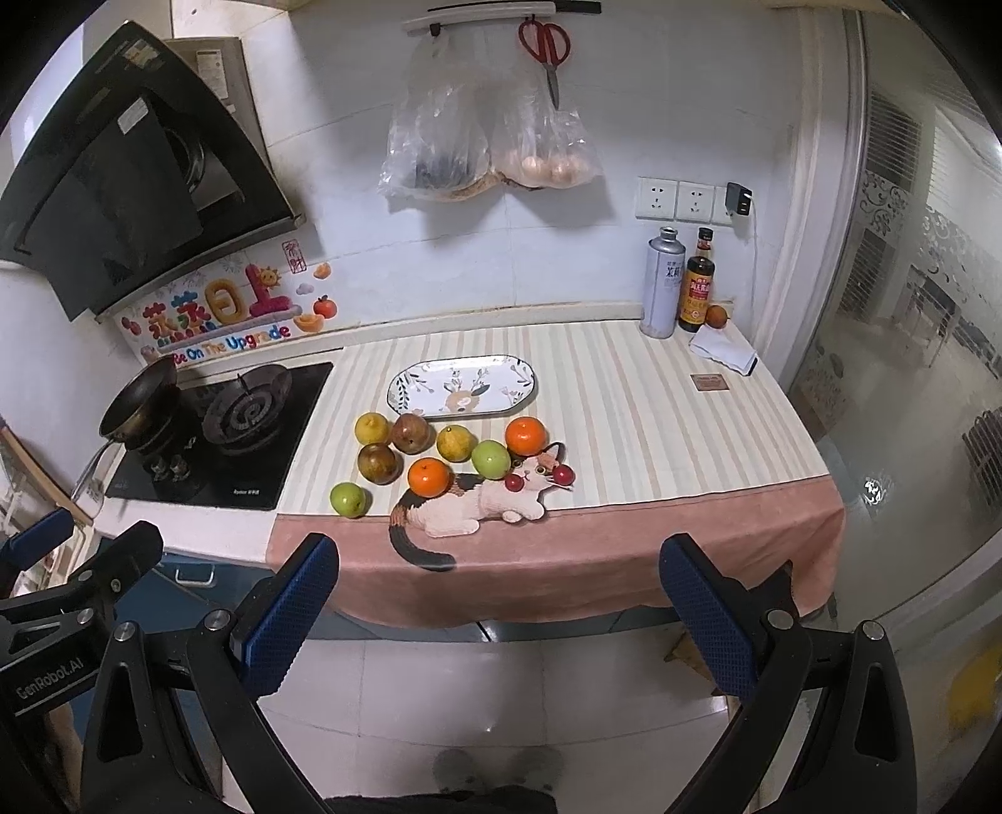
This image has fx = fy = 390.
**Shove the green apple at 492,459 toward the bottle at 666,255: does it go right or left in this picture? Answer in JSON.**
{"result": "right"}

**If this image were mirrored left-to-right, would the green apple at 492,459 then be to the right or left of the bottle at 666,255? Answer in JSON.**
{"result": "right"}

